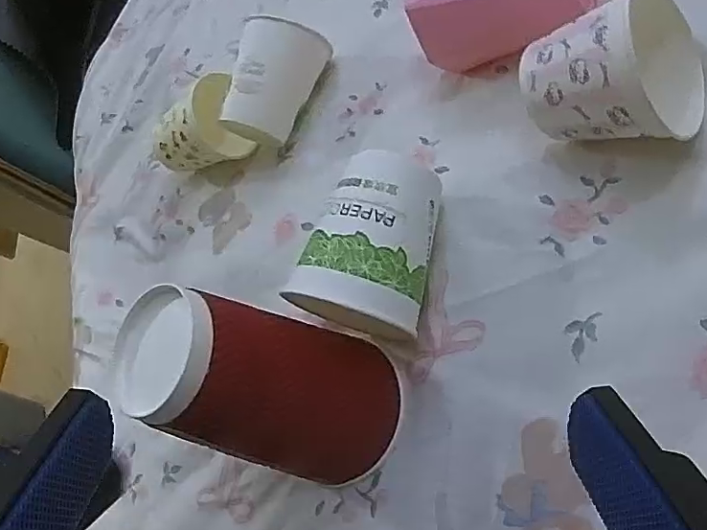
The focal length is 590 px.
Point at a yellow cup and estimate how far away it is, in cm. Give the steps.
Position in the image: (190, 140)
Edge pixels: (185, 95), (212, 164)
Size in pixels = √((212 - 185)² + (164 - 95)²) = 74 px
Real size ≈ 5.6 cm
Depth = focal length · real size / size in pixels = 590 · 5.6 / 74 = 44.6 cm
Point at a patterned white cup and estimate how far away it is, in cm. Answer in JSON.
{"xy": [621, 70], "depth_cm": 21.2}
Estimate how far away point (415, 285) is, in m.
0.28
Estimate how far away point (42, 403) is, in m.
1.59
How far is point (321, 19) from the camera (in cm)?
46.9
